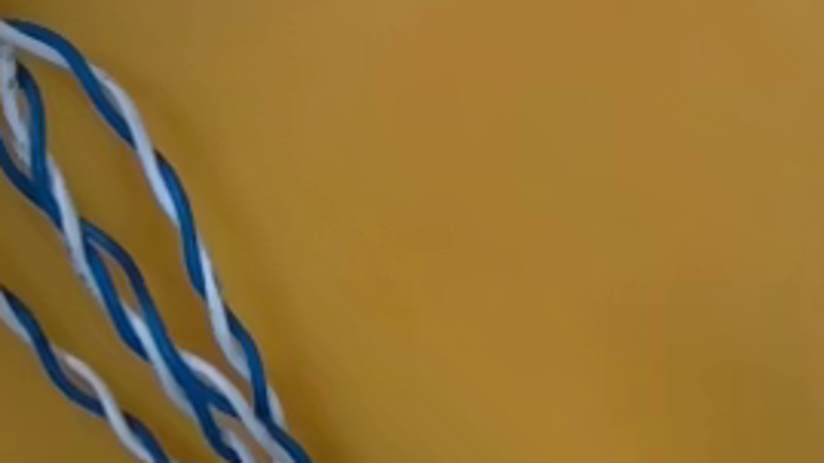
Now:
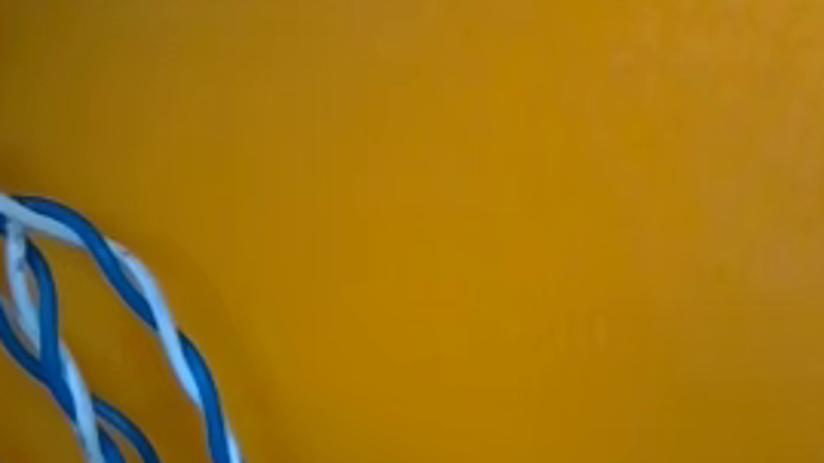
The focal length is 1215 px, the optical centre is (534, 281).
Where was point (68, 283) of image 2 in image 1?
[56, 103]
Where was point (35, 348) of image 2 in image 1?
[26, 166]
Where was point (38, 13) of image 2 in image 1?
out of view
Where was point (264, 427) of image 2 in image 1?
[239, 248]
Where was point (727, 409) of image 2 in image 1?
[663, 233]
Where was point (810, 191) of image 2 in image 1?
[737, 26]
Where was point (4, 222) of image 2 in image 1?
out of view
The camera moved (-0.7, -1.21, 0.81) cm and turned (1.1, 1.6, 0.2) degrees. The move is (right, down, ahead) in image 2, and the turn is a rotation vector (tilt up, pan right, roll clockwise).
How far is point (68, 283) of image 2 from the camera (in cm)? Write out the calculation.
In image 1: (56, 103)
Lens distortion: small
With the camera's turn undone = (56, 103) rotated by (-1.1, -1.6, -0.2) degrees = (17, 127)
Disparity in y = 127 - 283 = -156 px
Pixels from centre = 127 - 281 = -154 px
Depth = (focal length × move down - pixels from centre × move ahead) / disparity = (1215 × (-1.21) - (-154) × 0.81) / (-156) = (-1470.15 - (-124.74)) / (-156) = -1345.41 / (-156) = 8.6 cm
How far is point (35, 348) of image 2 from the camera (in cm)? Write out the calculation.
In image 1: (26, 166)
Lens distortion: small
With the camera's turn undone = (26, 166) rotated by (-1.1, -1.6, -0.2) degrees = (-14, 190)
Disparity in y = 190 - 348 = -158 px
Pixels from centre = 190 - 281 = -91 px
Depth = (focal length × move down - pixels from centre × move ahead) / disparity = (1215 × (-1.21) - (-91) × 0.81) / (-158) = (-1470.15 - (-73.71)) / (-158) = -1396.44 / (-158) = 8.8 cm
